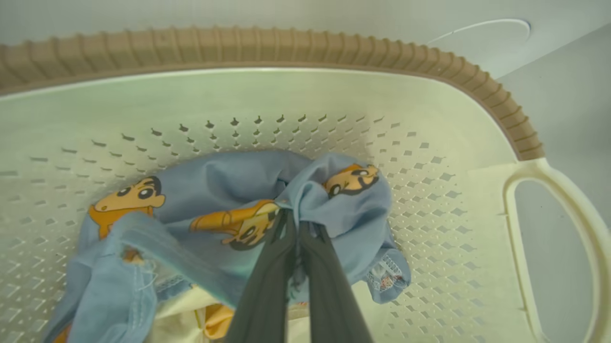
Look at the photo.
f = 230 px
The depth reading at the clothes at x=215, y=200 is 110 mm.
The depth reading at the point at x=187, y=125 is 93 mm.
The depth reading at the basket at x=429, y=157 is 147 mm.
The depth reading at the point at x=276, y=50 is 72 mm.
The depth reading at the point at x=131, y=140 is 91 mm.
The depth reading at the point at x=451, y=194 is 147 mm.
